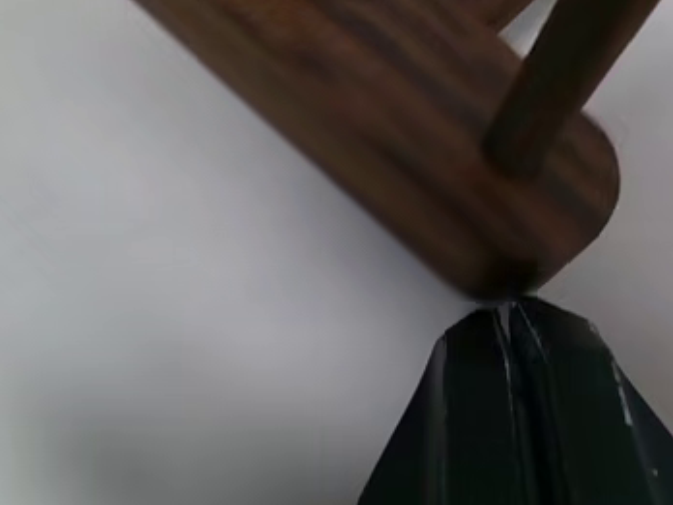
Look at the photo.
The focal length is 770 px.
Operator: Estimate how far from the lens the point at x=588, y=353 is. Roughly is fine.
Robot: about 7 centimeters
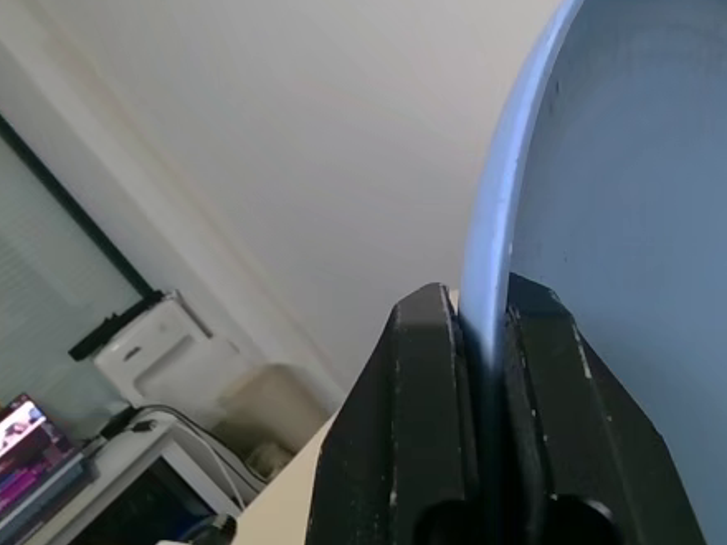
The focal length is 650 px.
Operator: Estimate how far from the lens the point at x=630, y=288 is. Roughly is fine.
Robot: about 13 centimeters
